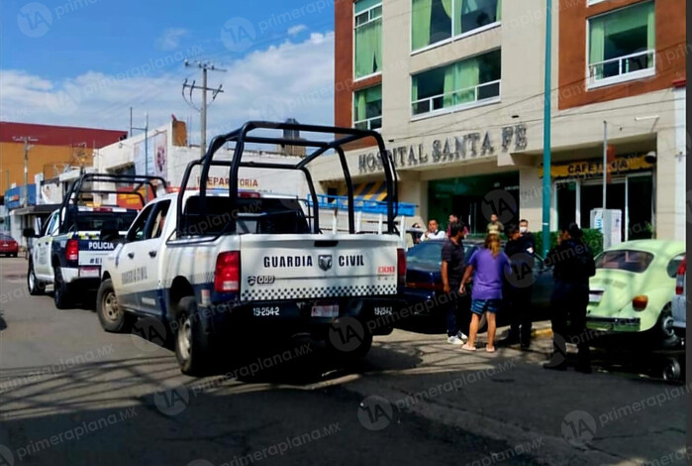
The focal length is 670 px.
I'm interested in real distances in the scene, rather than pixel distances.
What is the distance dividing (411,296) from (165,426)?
215 inches

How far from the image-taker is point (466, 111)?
2347cm

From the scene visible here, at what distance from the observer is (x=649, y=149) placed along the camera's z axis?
1869 centimetres

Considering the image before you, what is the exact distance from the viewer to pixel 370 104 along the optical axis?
28953mm

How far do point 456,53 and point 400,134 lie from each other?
3.91 m

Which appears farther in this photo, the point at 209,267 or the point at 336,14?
the point at 336,14

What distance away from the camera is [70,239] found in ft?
39.3

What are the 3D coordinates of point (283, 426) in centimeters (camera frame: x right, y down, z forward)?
(-52, 161, 561)

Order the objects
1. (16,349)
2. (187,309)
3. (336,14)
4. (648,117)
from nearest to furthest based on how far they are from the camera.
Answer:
1. (187,309)
2. (16,349)
3. (648,117)
4. (336,14)

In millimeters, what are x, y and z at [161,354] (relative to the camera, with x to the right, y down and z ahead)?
(-2347, 1546, 8570)

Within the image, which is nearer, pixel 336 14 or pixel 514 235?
pixel 514 235

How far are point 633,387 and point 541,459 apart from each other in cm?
251

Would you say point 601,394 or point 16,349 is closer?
point 601,394

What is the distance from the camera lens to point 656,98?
1728 cm

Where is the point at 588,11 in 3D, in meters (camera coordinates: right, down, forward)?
(7.07, -6.45, 19.59)

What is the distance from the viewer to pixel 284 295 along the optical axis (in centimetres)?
680

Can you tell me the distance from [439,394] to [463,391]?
0.93ft

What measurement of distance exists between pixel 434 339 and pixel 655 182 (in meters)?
11.4

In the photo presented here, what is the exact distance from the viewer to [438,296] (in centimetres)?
1021

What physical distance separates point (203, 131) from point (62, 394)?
89.9 feet

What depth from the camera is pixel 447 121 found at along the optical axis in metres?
24.2

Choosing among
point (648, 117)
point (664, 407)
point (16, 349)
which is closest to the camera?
point (664, 407)

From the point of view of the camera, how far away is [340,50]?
99.7 feet
